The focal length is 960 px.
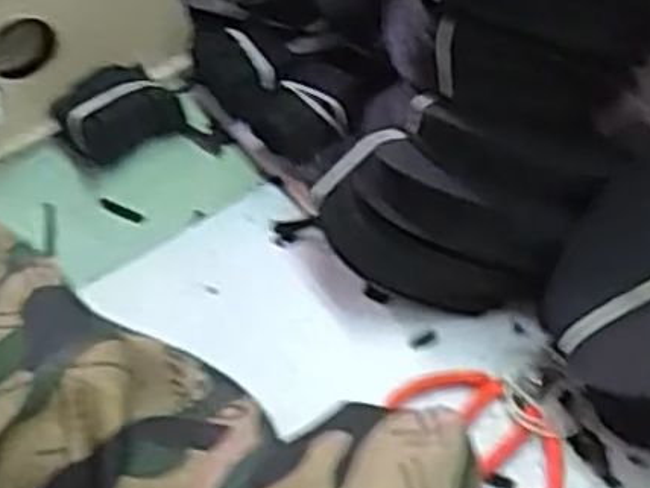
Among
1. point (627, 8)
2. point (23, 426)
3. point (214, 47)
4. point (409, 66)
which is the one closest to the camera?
point (23, 426)

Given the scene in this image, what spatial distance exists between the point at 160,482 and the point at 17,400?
5.2cm

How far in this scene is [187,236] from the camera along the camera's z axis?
76.2cm

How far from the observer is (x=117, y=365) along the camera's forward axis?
1.109 feet

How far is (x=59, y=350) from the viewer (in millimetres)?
339

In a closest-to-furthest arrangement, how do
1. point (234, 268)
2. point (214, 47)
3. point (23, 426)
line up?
point (23, 426) → point (234, 268) → point (214, 47)

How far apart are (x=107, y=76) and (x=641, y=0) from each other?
0.471 m

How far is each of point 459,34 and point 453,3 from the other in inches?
0.94

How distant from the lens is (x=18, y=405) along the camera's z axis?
12.82 inches

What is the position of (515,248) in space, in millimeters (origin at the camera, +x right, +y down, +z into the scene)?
(125, 3, 622)

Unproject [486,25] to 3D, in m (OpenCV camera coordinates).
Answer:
(0.098, -0.133, 0.568)

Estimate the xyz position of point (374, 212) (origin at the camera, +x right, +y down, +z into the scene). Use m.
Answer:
(0.033, -0.022, 0.643)

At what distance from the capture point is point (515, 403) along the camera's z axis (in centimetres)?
61.7

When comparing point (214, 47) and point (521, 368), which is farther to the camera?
point (214, 47)

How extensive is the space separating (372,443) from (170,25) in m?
0.590

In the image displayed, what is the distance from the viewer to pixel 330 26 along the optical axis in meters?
0.863

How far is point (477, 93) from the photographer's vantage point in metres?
0.613

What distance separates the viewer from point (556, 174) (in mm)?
610

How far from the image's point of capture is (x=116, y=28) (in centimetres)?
81.3

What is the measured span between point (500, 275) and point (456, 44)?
15.7 centimetres

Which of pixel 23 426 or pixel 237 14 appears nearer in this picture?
pixel 23 426

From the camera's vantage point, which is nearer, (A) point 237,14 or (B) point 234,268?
(B) point 234,268

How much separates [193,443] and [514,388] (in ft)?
1.062
